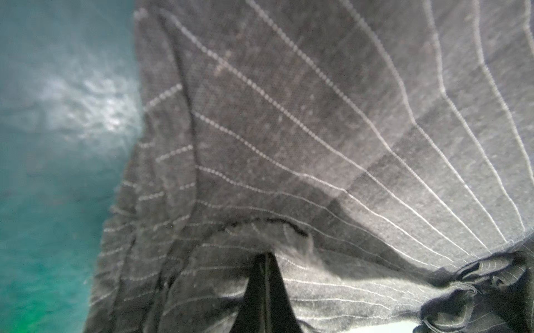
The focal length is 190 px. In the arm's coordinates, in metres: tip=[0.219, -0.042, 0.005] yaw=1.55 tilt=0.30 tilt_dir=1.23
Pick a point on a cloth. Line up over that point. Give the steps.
Cloth: at (336, 142)
Spot straight below the gripper: (262, 269)
Offset right in the image ≈ 0.027 m
Offset up in the image ≈ 0.063 m
Image right, in the arm's axes = (cos(yaw), sin(yaw)) = (cos(1.55), sin(1.55)) = (0.021, 1.000)
Image up, in the arm's axes = (-sin(yaw), cos(yaw)) = (-1.000, 0.021)
Move = offset right * image right + offset up * image up = 0.027 * (0.021, 1.000) + 0.063 * (-1.000, 0.021) = (-0.062, 0.028) m
Goal = tip + move = (0.219, -0.042) + (-0.062, 0.028) = (0.157, -0.014) m
Distance to move = sqrt((-0.062)^2 + 0.028^2) = 0.068 m
Lined up before the move (within 0.02 m)? 0.068 >= 0.02, so no
